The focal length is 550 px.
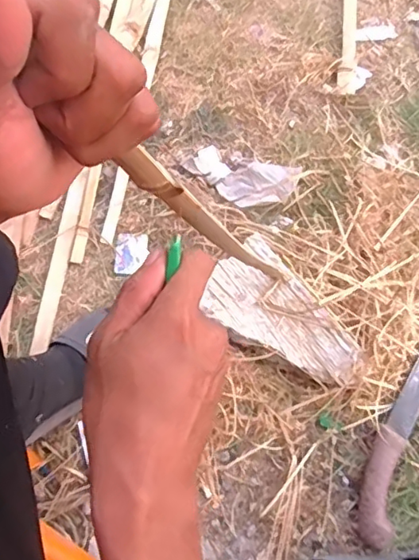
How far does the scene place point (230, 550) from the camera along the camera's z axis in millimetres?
670

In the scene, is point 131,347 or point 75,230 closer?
point 131,347

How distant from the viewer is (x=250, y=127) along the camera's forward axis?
83.5cm

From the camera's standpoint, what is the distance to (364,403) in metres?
0.70

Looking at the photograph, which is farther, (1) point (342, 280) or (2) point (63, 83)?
(1) point (342, 280)

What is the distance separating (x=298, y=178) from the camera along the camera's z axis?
0.78 meters

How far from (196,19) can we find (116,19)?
0.13 metres

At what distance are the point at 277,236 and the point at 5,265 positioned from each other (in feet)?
1.27

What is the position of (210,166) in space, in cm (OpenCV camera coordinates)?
(0.1, -17.2, 81.6)

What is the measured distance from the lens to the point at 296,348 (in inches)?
26.87

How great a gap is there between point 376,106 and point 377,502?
561mm

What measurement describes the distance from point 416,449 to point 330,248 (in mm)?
270

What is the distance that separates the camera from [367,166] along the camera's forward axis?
2.608ft

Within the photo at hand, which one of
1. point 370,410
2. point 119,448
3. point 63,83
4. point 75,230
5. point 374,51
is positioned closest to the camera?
point 63,83

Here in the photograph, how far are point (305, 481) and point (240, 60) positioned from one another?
24.74 inches

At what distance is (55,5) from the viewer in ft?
0.49

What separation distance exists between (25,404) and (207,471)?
237 mm

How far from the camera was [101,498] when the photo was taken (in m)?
0.26

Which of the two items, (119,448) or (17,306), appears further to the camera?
(17,306)

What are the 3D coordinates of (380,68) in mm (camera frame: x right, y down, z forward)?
(281, -348, 871)

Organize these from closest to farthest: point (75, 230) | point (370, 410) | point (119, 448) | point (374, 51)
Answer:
point (119, 448) < point (370, 410) < point (75, 230) < point (374, 51)

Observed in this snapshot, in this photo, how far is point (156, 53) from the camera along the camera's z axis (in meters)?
0.85

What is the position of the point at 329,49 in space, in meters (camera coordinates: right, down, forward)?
(0.195, -0.375, 0.861)
